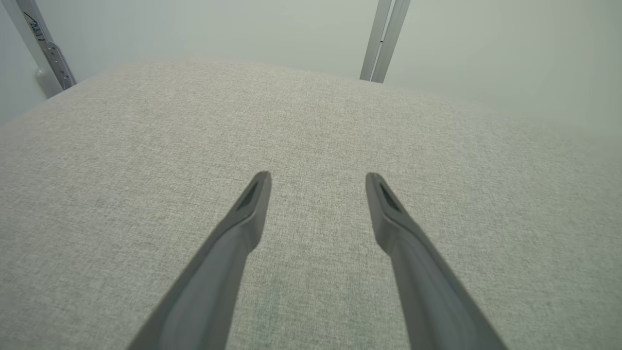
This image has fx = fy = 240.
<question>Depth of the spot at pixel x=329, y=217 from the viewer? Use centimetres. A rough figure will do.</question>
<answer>around 18 centimetres</answer>
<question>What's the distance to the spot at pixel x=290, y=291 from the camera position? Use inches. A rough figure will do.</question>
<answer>around 6 inches</answer>
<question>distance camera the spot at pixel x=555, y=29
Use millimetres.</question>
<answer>around 579 millimetres</answer>
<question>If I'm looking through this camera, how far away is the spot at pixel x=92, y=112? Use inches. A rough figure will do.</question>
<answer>around 10 inches</answer>
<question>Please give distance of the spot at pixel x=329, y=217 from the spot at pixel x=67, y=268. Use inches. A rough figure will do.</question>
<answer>around 7 inches</answer>
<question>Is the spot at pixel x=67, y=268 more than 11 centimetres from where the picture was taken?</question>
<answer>yes</answer>
